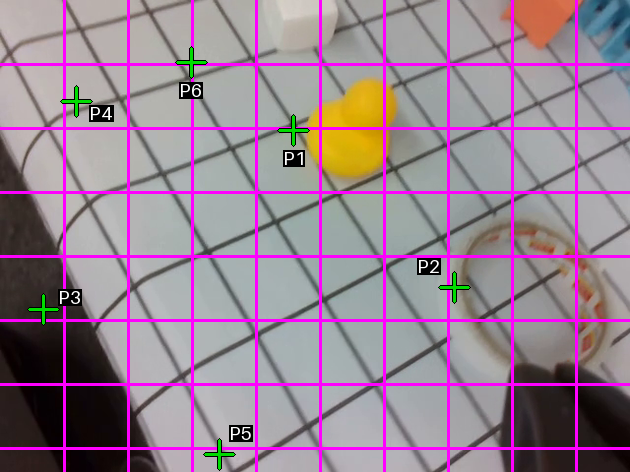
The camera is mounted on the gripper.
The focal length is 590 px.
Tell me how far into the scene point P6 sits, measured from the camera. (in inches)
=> Roughly 13.4 inches
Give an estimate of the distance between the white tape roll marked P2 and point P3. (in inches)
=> Roughly 38.0 inches
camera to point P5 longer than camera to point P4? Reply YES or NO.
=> NO
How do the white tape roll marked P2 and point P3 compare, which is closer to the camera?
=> The white tape roll marked P2
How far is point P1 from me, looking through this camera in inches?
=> Roughly 13.4 inches
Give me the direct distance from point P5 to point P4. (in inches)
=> Roughly 7.6 inches
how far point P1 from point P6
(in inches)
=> Roughly 2.7 inches
